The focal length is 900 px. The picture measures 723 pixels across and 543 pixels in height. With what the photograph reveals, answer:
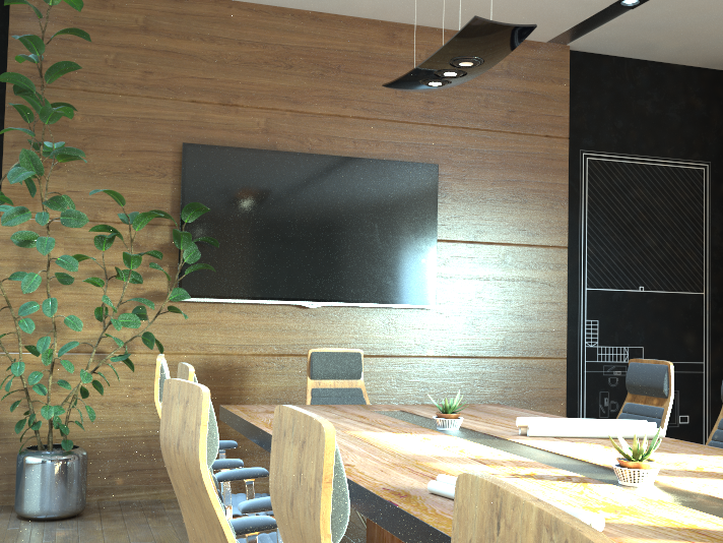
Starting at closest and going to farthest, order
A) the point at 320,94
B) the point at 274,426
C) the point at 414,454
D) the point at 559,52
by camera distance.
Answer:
the point at 274,426, the point at 414,454, the point at 320,94, the point at 559,52

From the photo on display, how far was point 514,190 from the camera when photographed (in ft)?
24.6

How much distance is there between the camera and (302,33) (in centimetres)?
698

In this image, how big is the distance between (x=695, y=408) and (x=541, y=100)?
3.08 metres

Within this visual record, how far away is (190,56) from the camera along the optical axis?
6.71 metres

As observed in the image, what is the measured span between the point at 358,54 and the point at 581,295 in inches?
110

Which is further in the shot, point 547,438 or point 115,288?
point 115,288

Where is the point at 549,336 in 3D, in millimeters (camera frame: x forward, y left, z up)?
(7529, -1577, -540)

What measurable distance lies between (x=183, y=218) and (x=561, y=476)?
405 cm

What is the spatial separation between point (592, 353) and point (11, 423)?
468cm

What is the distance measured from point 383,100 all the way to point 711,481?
15.7ft

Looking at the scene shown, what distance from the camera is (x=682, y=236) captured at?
319 inches

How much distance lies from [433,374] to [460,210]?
4.41ft

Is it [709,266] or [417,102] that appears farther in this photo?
[709,266]

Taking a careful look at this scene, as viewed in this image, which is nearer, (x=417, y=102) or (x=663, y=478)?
(x=663, y=478)

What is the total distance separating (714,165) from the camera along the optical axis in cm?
826

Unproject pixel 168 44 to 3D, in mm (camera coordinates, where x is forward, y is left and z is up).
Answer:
(6660, 1431, 1679)

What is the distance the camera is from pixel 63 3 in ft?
21.1

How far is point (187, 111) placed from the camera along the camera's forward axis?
6.68 metres

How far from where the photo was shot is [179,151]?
6.65 meters

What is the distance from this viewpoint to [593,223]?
7.83 m

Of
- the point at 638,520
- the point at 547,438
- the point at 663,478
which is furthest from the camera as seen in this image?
the point at 547,438

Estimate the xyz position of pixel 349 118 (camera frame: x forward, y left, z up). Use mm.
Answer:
(7074, 92, 1201)
